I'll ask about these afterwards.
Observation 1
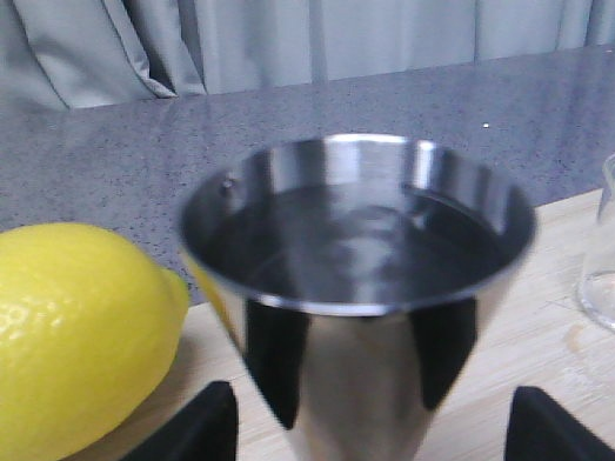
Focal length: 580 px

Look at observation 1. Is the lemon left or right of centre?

left

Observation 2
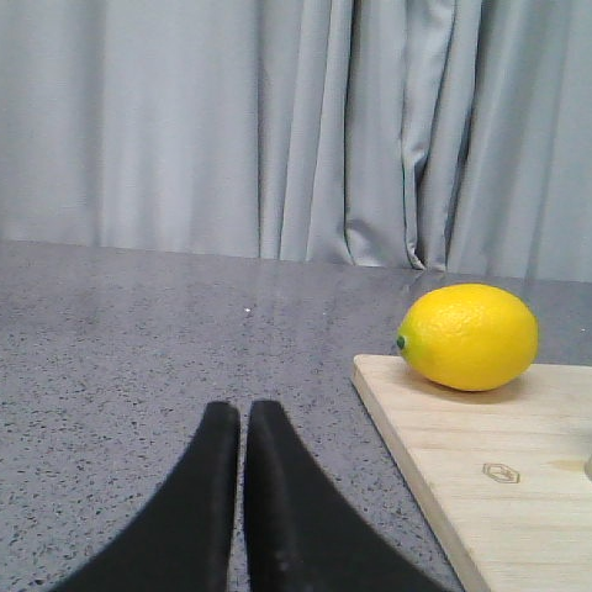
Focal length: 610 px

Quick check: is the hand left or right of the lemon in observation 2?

left

